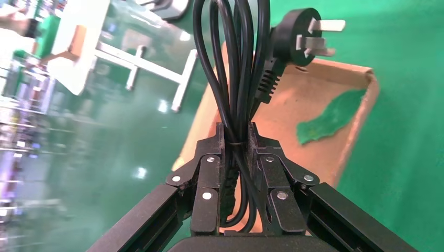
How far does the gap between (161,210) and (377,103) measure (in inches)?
10.51

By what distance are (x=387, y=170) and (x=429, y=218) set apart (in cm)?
5.3

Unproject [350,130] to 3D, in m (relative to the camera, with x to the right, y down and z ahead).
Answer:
(0.142, 0.002, 0.250)

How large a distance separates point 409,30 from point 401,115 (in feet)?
0.31

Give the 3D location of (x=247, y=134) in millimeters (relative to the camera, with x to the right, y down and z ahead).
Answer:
(17, 4, 158)

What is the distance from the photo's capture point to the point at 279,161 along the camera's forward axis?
0.12m

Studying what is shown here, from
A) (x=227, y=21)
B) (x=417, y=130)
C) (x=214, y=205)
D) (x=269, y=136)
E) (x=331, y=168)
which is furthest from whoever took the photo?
(x=269, y=136)

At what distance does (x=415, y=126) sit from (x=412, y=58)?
73 mm

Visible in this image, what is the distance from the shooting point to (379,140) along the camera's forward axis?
0.25m

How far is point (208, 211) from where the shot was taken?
0.281 feet

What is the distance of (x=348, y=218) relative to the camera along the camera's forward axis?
0.276ft

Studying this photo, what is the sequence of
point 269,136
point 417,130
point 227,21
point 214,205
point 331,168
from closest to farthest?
point 214,205
point 227,21
point 417,130
point 331,168
point 269,136

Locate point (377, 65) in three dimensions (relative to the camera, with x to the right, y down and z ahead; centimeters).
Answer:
(18.0, -7.3, 26.2)

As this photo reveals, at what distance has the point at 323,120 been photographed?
292 millimetres

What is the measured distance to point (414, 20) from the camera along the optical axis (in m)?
0.25

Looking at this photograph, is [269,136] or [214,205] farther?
[269,136]

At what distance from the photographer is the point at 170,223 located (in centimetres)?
9.9

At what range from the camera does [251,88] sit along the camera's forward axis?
0.484 feet

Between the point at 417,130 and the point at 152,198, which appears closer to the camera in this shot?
the point at 152,198

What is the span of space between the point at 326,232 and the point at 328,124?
0.714ft

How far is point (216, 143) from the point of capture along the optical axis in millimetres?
137

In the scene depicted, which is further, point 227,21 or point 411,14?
point 411,14

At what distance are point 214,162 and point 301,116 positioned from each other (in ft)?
0.74
